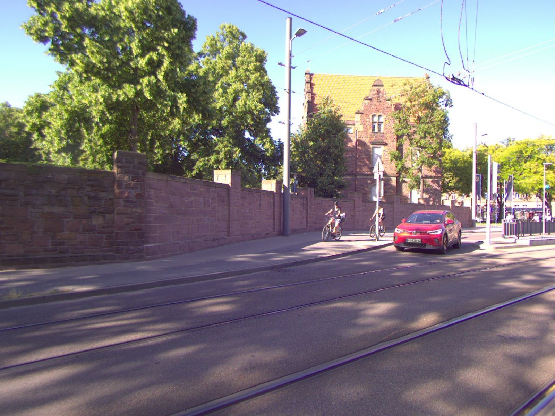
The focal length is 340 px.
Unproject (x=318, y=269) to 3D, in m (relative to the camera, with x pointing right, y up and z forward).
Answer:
(1.07, -1.52, 8.74)

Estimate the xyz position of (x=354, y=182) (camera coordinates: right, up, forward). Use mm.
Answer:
(9869, 3138, 43380)

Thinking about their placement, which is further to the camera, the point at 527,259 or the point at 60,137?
the point at 60,137

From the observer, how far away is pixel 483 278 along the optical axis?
25.0 feet

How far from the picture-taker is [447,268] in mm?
9066

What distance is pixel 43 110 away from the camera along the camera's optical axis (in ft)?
52.7

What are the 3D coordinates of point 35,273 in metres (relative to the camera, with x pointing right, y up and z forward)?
(-5.03, -1.30, 7.29)

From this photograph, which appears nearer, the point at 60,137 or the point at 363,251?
the point at 363,251

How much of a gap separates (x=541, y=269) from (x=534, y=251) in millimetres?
5377

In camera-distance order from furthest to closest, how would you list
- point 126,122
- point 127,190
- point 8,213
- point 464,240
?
point 126,122 → point 464,240 → point 127,190 → point 8,213

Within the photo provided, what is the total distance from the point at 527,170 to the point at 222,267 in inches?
2095

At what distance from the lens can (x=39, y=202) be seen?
8.12 meters

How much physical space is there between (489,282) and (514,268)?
2588 millimetres

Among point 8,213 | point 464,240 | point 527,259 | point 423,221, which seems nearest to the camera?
point 8,213

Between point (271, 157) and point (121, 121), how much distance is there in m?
18.5

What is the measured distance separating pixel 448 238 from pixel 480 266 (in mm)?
4347

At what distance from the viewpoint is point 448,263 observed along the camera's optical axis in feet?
32.5

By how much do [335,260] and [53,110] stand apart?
13.0 m

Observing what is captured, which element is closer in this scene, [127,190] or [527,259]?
[127,190]

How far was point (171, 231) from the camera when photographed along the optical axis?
10272 millimetres

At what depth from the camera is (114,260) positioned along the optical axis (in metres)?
8.82

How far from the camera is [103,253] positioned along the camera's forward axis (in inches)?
344

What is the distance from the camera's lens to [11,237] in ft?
25.8
